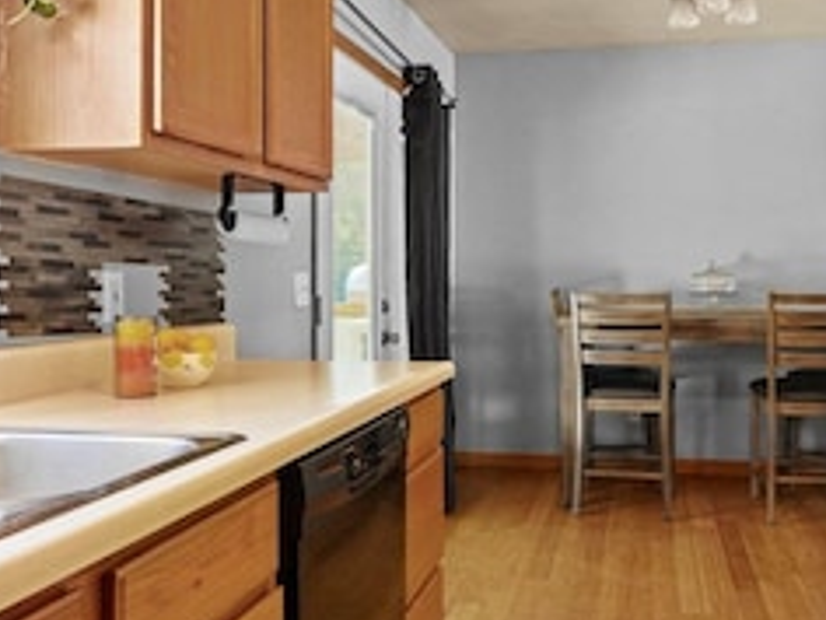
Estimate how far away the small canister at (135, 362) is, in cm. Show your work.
Edges: (135, 316), (135, 398)
Actual span: about 14.5 cm
Span in pixels = 398 - 316 = 82 px
Focal length: about 970 px
Distance = focal length * actual span / span in pixels = 970 * 14.5 / 82 = 171.5 cm
